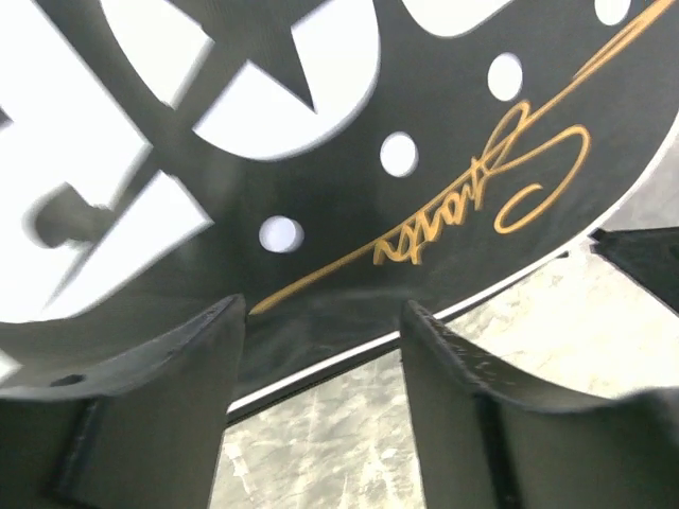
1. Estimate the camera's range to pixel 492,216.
8.0in
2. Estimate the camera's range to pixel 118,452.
2.5in
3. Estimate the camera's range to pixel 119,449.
2.5in
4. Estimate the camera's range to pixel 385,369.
9.6in
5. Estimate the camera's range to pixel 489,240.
8.2in
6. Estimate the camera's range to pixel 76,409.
2.1in
